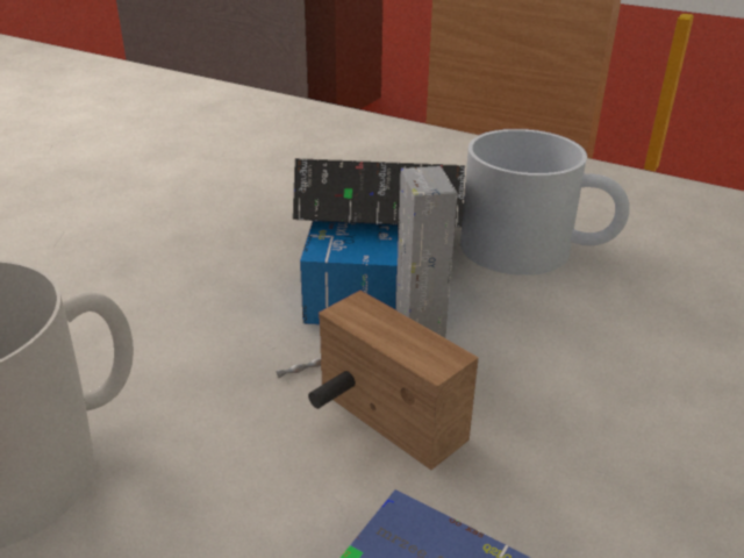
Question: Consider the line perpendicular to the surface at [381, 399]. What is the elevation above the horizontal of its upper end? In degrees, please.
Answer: 1

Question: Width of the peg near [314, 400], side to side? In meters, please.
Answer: 0.010

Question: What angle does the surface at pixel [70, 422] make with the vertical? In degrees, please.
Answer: 2

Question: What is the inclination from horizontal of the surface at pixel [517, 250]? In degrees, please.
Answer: 90

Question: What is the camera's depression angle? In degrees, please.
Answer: 32

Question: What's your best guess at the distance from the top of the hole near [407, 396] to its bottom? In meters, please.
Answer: 0.003

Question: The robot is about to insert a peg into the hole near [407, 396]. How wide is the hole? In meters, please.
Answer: 0.010

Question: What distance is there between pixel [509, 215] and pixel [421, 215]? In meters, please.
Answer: 0.151

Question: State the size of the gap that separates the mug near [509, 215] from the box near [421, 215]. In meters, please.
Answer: 0.099

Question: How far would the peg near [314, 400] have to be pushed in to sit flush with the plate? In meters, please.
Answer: 0.026

